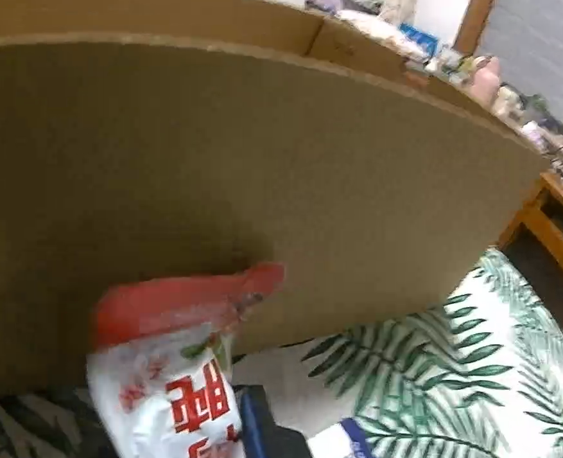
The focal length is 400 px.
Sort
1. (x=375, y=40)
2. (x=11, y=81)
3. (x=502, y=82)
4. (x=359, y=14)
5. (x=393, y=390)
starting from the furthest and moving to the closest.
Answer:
(x=359, y=14), (x=502, y=82), (x=375, y=40), (x=393, y=390), (x=11, y=81)

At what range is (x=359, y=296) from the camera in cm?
17.3

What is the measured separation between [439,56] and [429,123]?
6.448 ft

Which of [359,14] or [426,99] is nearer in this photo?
[426,99]

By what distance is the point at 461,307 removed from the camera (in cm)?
25.9

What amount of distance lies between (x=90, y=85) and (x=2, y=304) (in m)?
0.062

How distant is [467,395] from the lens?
7.77 inches

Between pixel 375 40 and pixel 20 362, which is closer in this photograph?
pixel 20 362

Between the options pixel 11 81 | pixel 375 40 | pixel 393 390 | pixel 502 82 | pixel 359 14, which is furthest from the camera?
pixel 359 14

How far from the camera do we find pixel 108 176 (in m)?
0.073

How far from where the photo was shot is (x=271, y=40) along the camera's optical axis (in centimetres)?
31.8

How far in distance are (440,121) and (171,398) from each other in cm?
10.8

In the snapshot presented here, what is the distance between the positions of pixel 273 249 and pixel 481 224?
126 millimetres

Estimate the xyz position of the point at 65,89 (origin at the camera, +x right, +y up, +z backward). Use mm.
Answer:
(-34, 25, -56)

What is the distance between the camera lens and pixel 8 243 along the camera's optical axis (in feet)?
0.230

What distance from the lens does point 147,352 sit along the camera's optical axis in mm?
84

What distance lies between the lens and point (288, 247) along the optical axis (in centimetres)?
12.0

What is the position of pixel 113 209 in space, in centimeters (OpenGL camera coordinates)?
(-3.5, 0.5, -7.9)

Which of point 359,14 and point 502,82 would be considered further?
point 359,14

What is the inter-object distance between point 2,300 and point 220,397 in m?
0.064

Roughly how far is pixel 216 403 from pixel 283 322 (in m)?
0.063

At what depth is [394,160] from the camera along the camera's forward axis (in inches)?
4.45

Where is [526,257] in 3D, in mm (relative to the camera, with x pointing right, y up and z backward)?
(911, -59, -1245)
